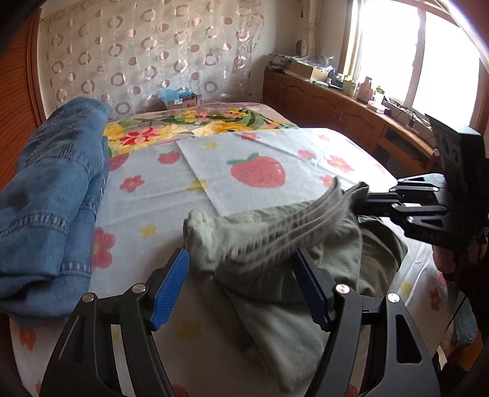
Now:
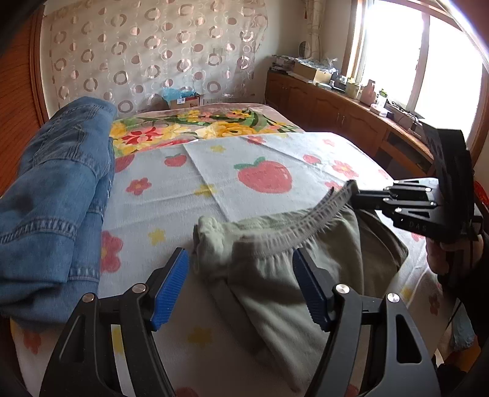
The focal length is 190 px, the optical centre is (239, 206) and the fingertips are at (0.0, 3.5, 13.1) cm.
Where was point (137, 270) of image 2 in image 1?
[127, 265]
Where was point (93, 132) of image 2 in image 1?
[86, 130]
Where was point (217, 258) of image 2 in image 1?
[205, 251]
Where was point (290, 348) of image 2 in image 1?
[280, 346]
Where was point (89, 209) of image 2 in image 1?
[82, 205]
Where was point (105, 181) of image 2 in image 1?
[99, 179]
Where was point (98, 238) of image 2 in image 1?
[91, 233]
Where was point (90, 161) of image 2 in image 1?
[83, 157]
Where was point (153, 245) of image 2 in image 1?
[144, 240]
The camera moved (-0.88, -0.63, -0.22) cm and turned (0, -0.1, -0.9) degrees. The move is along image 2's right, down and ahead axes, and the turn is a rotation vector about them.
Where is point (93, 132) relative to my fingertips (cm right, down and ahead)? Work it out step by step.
In image 1: (86, 130)
Lens distortion: too large to triangulate
Depth by eye ≈ 14.9 cm
Right of the camera ≈ -16.1 cm
Down from the camera ≈ -8.1 cm
Offset = (right, down, depth) − fingertips = (-16.1, -8.1, 14.9) − (0.0, 3.5, 13.1) = (-16.1, -11.6, 1.8) cm
Between the fingers? no
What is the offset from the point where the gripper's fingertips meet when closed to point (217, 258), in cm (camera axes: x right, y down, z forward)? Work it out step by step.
In image 1: (205, 251)
Lens distortion: small
Without the rotation = (205, 251) rotated by (0, 0.1, 0.9) degrees = (205, 250)
Parallax in x = 205 − 217 = -12 px
Pixels from centre = 205 − 239 = -34 px
Depth = (focal length × move right − pixels from centre × move ahead) ÷ parallax = (190 × (-0.88) − (-34) × (-0.22)) ÷ (-12) = (-167.2 − 7.48) ÷ (-12) = -174.68 ÷ (-12) = 14.6 cm
Right of the camera ≈ -1.8 cm
Down from the camera ≈ 4.1 cm
Offset = (right, down, depth) − fingertips = (-1.8, 4.1, 14.6) − (0.0, 3.5, 13.1) = (-1.8, 0.6, 1.5) cm
Between the fingers? maybe
